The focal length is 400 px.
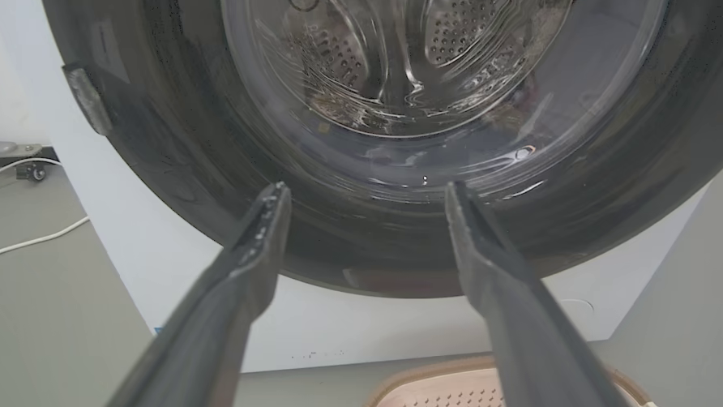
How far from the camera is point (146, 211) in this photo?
0.364 metres

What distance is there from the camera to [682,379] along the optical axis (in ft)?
1.806

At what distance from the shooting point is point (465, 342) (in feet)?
1.889

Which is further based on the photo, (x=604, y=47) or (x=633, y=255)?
(x=633, y=255)

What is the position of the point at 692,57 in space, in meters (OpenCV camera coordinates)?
(0.244, -0.106, 0.269)

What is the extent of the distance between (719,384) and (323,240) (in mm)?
602

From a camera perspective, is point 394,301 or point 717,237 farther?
point 717,237

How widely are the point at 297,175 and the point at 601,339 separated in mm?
551

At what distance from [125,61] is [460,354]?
1.797 feet

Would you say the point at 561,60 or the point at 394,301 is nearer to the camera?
the point at 561,60

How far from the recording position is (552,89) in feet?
1.103

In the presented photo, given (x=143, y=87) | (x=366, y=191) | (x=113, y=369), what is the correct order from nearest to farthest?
1. (x=143, y=87)
2. (x=366, y=191)
3. (x=113, y=369)

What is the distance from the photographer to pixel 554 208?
0.356 m

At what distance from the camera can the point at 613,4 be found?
277 mm

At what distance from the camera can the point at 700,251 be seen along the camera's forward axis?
0.716 meters

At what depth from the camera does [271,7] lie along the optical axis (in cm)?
28.7

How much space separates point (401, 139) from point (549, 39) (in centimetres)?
15.6

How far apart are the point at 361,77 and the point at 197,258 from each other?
0.241 meters

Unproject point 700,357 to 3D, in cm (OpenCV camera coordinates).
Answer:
(50.1, 23.0, 57.0)

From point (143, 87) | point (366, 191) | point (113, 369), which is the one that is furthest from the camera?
point (113, 369)

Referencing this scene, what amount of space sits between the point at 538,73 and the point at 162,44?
0.299 m

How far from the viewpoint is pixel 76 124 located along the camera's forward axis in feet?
0.996

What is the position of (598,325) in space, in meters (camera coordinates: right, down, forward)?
(0.352, 0.181, 0.587)
